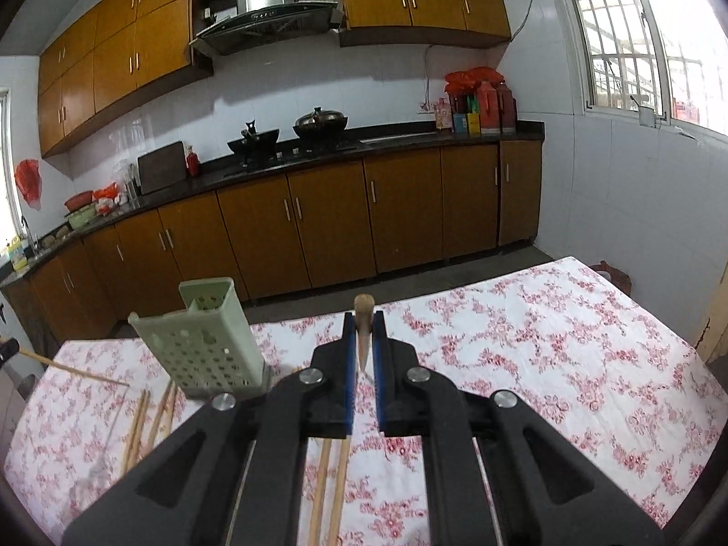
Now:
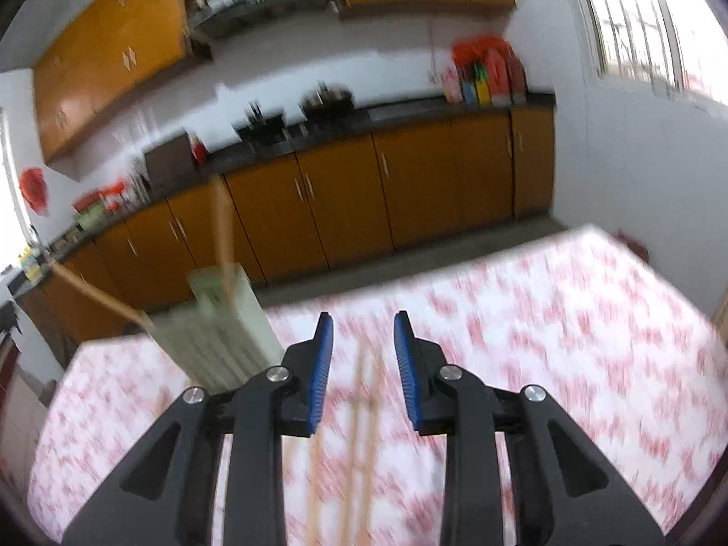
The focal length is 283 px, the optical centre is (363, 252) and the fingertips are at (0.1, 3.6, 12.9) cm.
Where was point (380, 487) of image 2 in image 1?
[351, 491]
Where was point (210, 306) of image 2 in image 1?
[199, 315]
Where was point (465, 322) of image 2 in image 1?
[440, 342]
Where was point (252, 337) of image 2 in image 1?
[239, 348]
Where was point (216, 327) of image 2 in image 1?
[204, 335]
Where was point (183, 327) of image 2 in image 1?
[171, 332]
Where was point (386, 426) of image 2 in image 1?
[359, 433]
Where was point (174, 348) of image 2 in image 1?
[161, 351]
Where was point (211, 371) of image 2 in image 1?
[196, 377]
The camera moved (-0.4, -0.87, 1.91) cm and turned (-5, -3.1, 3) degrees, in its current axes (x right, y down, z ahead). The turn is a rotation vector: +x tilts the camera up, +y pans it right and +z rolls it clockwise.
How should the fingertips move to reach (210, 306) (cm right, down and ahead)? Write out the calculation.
In image 1: (199, 315)
Lens distortion: too large to triangulate
Depth: about 27.9 cm
Right of the camera: about -17.1 cm
Down from the camera: about 6.1 cm
Offset = (right, down, depth) - fingertips = (-17.1, 6.1, 27.9) - (0.1, 3.6, 12.9) = (-17.2, 2.5, 15.0) cm
Between the fingers? no
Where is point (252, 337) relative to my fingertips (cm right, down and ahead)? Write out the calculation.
In image 1: (239, 348)
Lens distortion: too large to triangulate
Depth: about 24.5 cm
Right of the camera: about -10.5 cm
Down from the camera: about 8.1 cm
Offset = (right, down, depth) - fingertips = (-10.5, 8.1, 24.5) - (0.1, 3.6, 12.9) = (-10.6, 4.5, 11.6) cm
Between the fingers? no
